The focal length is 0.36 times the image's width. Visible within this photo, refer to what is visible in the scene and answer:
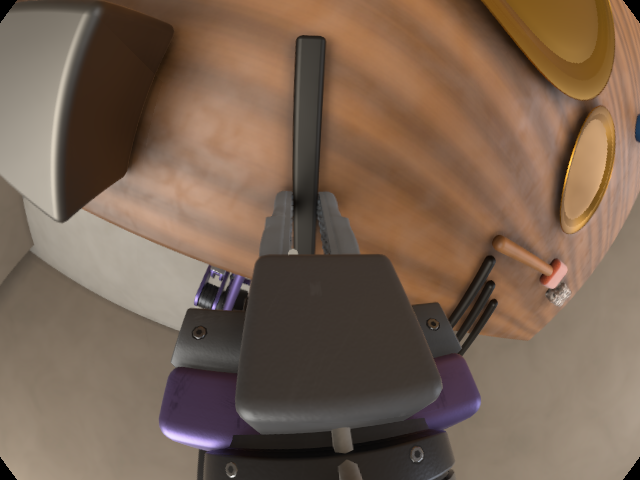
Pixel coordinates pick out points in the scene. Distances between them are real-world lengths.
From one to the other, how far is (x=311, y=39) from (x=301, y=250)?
149mm

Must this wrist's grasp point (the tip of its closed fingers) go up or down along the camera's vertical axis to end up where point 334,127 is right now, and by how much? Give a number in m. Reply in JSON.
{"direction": "up", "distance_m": 0.046}

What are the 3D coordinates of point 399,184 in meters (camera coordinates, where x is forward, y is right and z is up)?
(0.166, 0.060, 0.042)

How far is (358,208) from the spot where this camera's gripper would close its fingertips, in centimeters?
4.2

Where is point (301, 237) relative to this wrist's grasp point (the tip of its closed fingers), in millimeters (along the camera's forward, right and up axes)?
(10, -3, -26)

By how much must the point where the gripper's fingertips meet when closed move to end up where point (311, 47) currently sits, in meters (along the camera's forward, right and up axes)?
(-0.065, 0.006, 0.082)

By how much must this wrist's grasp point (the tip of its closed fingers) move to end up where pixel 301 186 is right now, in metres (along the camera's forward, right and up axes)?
(-0.014, -0.002, 0.008)

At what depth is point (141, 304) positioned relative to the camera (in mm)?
1349

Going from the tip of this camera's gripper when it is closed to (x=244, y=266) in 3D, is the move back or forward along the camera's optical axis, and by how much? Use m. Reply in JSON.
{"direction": "forward", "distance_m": 0.033}

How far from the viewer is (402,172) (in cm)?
16.1

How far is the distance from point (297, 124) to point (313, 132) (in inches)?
0.43

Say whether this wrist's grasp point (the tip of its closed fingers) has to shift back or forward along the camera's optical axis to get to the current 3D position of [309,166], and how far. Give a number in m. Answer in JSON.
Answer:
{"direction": "back", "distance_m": 0.022}

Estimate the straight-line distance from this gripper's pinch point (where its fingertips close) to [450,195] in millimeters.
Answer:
123

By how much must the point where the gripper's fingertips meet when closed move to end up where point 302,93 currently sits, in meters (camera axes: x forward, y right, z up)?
(-0.049, 0.001, 0.058)

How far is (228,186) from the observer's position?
156 mm

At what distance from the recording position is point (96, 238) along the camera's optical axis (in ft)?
3.256

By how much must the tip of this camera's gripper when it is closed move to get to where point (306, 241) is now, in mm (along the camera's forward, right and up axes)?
(12, 0, -29)

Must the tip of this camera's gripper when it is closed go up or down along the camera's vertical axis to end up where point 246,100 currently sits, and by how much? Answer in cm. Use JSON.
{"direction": "up", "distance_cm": 6.0}

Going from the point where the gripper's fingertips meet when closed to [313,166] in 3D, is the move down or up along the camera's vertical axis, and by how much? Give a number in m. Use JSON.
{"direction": "up", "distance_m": 0.020}
